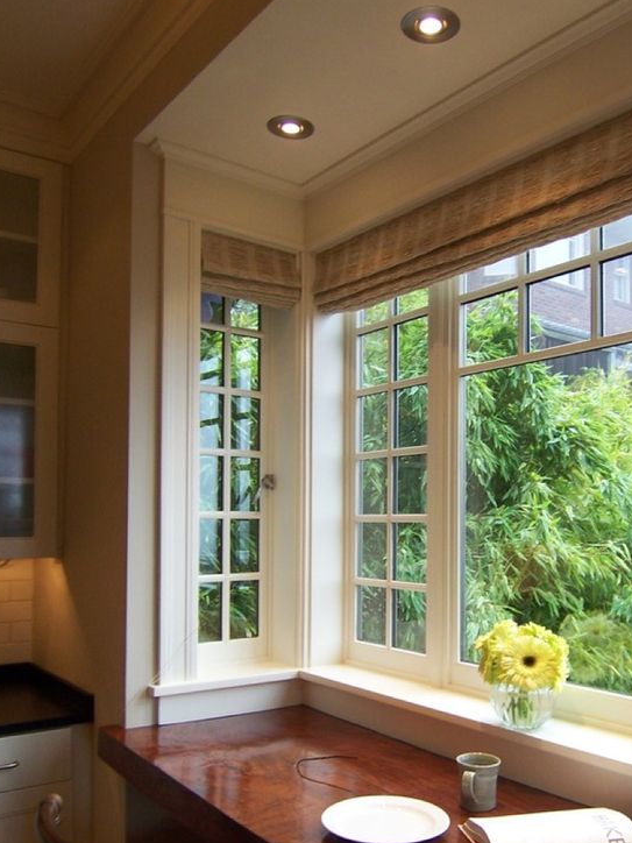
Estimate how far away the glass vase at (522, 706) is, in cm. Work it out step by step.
Opposite edges: (491, 702), (553, 702)
Physical size ≈ 14.5 cm
Size in pixels = 553 - 491 = 62 px
Focal length ≈ 780 px
Distance = focal length × physical size / size in pixels = 780 × 14.5 / 62 = 182.4 cm
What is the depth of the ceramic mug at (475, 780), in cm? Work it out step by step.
Opposite edges: (478, 752), (478, 815)
Physical size ≈ 13.2 cm
Size in pixels = 815 - 752 = 63 px
Distance = focal length × physical size / size in pixels = 780 × 13.2 / 63 = 163.4 cm
